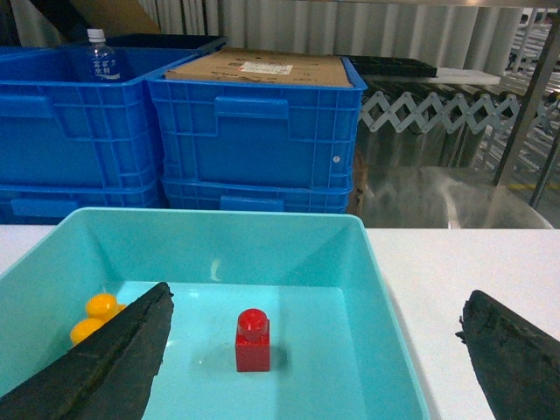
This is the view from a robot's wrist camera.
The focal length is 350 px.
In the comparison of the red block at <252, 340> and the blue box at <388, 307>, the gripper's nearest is the blue box.
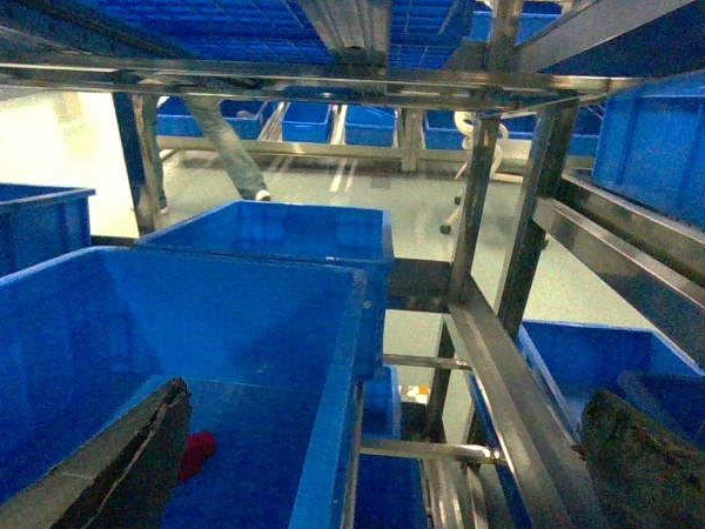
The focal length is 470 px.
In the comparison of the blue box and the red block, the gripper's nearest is the blue box.
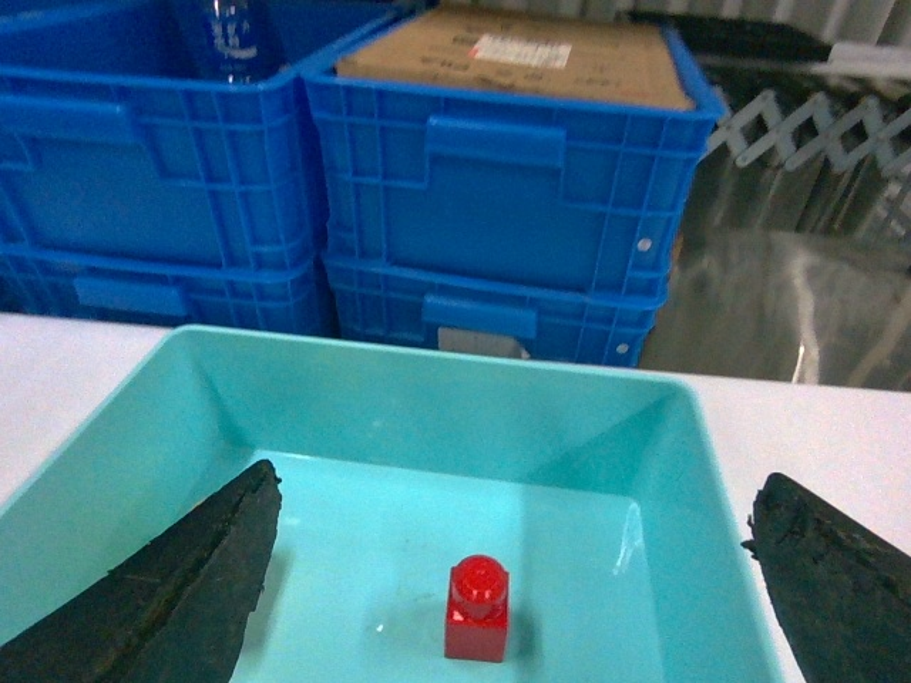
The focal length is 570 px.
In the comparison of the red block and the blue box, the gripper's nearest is the red block.
